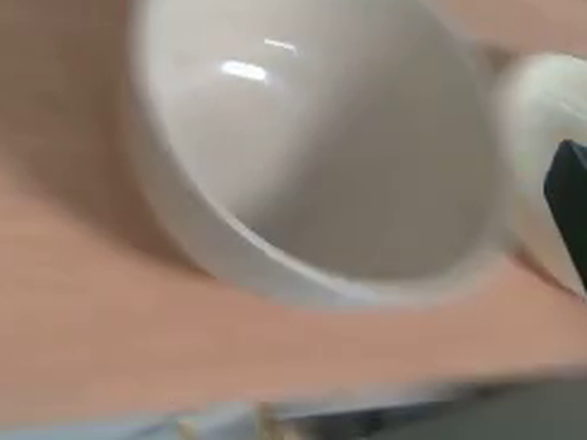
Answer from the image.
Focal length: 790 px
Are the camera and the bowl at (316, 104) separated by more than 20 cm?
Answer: Yes
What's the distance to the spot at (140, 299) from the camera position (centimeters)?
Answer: Approx. 24.8 cm
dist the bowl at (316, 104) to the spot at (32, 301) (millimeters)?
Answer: Approx. 137 mm
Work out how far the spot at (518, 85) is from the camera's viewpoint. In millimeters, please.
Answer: Approx. 404 mm
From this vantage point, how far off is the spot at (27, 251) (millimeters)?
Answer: Approx. 232 mm
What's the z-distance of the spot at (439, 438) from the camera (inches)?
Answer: Approx. 34.5 in
